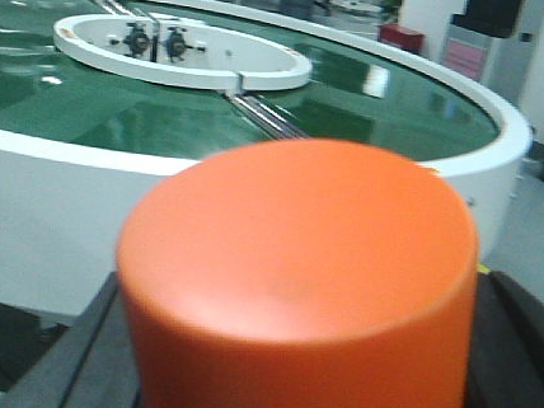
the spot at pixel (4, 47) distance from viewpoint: 54.6 in
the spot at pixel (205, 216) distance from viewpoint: 3.3 in
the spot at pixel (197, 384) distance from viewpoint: 2.9 in
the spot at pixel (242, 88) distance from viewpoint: 55.1 in
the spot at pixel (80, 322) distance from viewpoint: 4.1 in
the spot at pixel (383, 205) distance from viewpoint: 3.4 in
